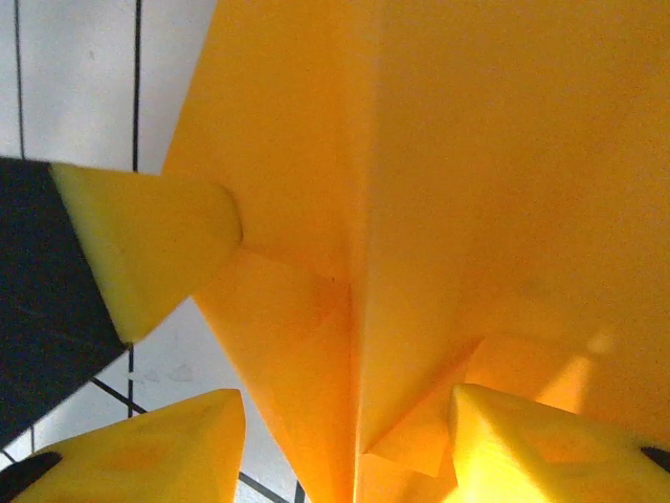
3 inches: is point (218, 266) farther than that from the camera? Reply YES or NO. YES.
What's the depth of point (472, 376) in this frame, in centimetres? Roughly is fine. 11 centimetres, roughly.
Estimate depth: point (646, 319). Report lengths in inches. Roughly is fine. Point (646, 319) sits about 3 inches away.
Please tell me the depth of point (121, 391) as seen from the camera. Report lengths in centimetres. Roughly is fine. Close to 20 centimetres.
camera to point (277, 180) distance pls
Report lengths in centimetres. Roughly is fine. 10 centimetres or so.
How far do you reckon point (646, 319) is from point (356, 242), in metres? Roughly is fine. Around 0.07 metres.
